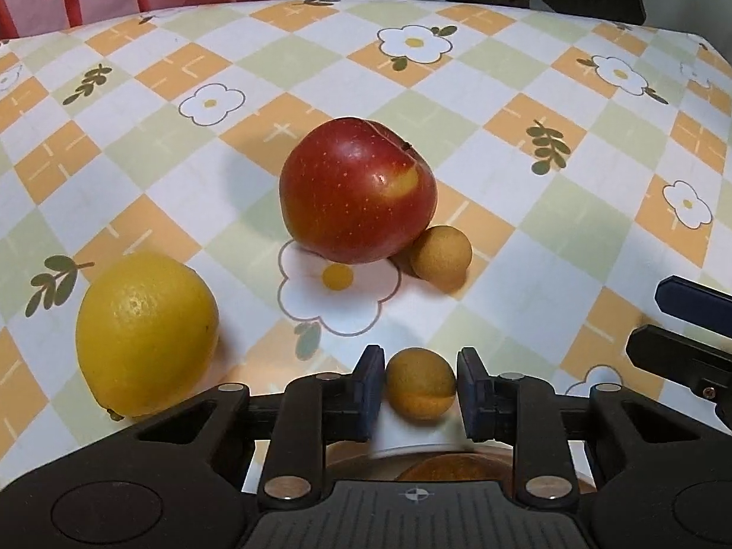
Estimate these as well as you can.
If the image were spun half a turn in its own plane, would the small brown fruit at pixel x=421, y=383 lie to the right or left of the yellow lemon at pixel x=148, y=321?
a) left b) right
a
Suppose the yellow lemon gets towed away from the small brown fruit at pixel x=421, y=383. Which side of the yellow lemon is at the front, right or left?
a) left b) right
a
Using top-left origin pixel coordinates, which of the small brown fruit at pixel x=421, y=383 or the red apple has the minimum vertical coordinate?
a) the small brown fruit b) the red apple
b
